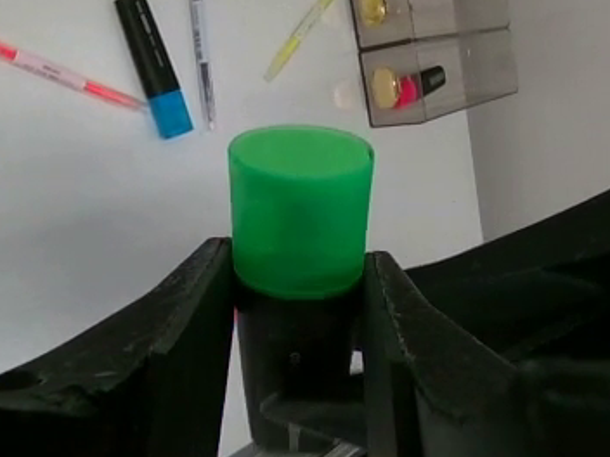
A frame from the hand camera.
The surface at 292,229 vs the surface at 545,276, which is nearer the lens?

surface at 292,229

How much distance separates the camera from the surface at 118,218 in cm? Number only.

47.7

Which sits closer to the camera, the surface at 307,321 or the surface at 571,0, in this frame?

surface at 307,321

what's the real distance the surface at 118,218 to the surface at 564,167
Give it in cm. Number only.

56.3

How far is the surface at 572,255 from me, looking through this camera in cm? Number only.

15.6

